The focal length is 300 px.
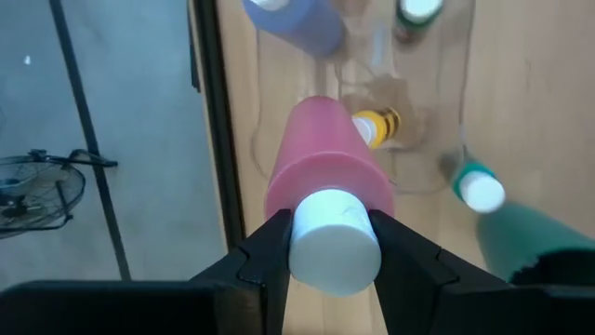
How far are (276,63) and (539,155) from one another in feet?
0.937

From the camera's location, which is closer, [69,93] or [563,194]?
[563,194]

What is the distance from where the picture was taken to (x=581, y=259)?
19.5 cm

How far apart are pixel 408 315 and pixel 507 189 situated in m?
0.299

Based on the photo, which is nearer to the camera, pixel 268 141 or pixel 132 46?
pixel 268 141

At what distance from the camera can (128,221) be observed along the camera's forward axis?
153.9cm

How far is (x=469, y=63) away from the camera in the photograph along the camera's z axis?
0.289 m

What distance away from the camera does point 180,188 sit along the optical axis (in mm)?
1405

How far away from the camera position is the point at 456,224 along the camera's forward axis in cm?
32.8

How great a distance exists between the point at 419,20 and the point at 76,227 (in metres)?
2.006

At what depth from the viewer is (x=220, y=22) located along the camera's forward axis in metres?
0.344

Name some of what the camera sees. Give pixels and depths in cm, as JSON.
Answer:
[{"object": "tall pink plastic paint bottle", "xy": [330, 181], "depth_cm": 10.6}]

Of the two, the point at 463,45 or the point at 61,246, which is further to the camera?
the point at 61,246

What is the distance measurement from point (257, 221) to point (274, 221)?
31.0 cm

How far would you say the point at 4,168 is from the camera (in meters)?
1.242

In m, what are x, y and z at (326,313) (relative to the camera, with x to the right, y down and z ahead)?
(0.035, 0.190, 0.400)

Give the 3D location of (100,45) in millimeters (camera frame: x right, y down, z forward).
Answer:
(-906, -569, 1353)

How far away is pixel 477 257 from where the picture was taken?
33.0 centimetres
